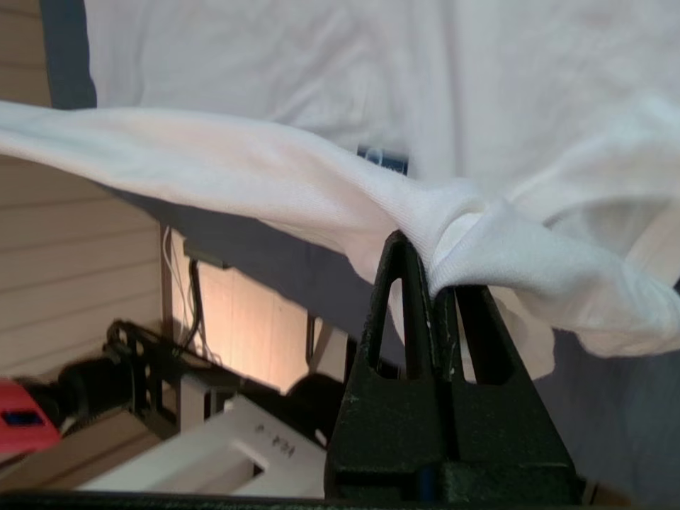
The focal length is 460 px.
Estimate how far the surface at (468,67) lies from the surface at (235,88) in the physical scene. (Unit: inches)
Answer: 8.9
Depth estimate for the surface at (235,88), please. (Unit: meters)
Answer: 0.405
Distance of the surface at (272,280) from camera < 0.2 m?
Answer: No
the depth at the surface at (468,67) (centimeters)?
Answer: 25.5
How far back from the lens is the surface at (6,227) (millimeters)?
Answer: 1327
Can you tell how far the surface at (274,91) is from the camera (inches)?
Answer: 14.7
